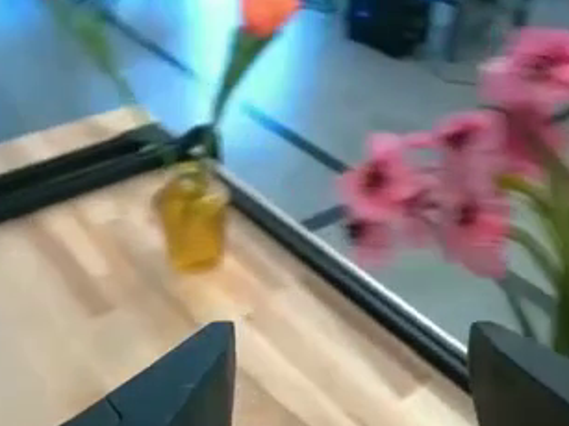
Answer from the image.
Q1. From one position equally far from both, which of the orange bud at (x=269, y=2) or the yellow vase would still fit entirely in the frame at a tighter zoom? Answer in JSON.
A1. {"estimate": "the orange bud"}

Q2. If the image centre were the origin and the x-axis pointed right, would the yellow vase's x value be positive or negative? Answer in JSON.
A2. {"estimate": "negative"}

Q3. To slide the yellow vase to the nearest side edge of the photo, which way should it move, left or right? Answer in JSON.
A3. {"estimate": "left"}

